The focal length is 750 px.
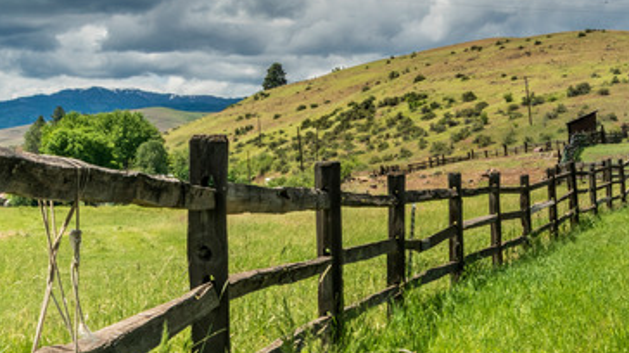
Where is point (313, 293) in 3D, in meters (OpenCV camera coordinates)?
(0.01, 1.46, 9.51)

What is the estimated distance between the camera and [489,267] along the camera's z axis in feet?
33.5

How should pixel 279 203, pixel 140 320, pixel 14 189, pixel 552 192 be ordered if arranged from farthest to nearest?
pixel 552 192, pixel 279 203, pixel 140 320, pixel 14 189

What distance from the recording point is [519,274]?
894 cm

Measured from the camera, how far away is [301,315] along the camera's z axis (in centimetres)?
735

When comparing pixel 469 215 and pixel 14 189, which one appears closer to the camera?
pixel 14 189

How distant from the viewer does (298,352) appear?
16.4ft

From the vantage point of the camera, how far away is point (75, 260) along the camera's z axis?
278cm

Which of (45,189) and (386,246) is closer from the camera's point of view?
(45,189)

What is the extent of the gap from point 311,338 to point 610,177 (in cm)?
1756

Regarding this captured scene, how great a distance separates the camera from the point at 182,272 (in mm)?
15016

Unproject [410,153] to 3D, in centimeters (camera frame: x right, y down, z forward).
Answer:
(951, -228, 7342)

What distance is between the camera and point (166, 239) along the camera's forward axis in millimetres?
26043

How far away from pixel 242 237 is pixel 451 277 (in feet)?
45.8

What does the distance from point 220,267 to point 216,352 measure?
44 cm

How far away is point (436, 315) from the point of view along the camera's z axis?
22.5 ft

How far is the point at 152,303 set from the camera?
30.4 ft

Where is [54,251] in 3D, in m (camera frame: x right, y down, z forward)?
(-0.86, 0.25, 2.65)

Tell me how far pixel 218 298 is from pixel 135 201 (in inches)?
36.2

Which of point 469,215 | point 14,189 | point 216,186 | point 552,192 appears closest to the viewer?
point 14,189

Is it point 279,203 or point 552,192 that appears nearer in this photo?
point 279,203

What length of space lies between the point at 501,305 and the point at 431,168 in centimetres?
5504

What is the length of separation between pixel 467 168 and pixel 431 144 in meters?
23.3
